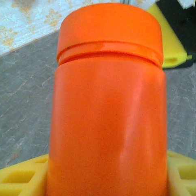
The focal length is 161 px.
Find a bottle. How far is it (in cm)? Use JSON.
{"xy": [109, 123], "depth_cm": 5.3}
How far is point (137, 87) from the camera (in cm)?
5.4
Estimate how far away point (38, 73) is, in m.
0.380
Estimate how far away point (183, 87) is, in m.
0.386
